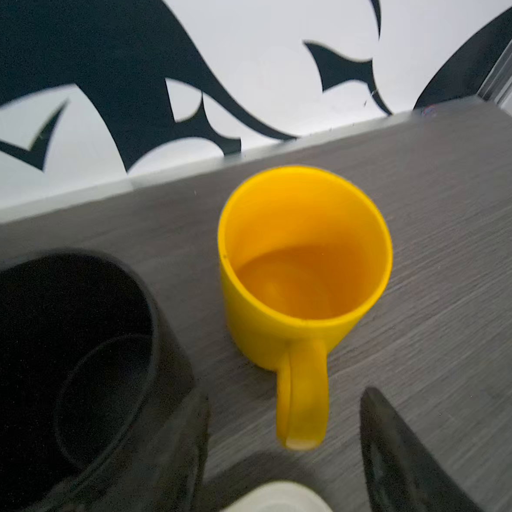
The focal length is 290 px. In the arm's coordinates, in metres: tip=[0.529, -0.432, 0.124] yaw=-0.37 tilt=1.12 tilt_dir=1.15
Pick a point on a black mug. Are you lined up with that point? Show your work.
Black mug: at (12, 352)
Going straight down, the gripper lands at: (260, 440)
Error right in the image ≈ -0.112 m
Error up in the image ≈ 0.024 m
Image right, in the arm's axes = (cos(yaw), sin(yaw)) = (cos(-0.37), sin(-0.37)) = (0.932, -0.362)
Image up, in the arm's axes = (-sin(yaw), cos(yaw)) = (0.362, 0.932)
Move = error right × image right + error up × image up = -0.112 × (0.932, -0.362) + 0.024 × (0.362, 0.932) = (-0.096, 0.063) m
Goal = tip + move = (0.529, -0.432) + (-0.096, 0.063) = (0.433, -0.369) m
Distance to move = √((-0.096)² + 0.063²) = 0.115 m
Lined up (within 0.02 m)? 0.115 ≥ 0.02, so no
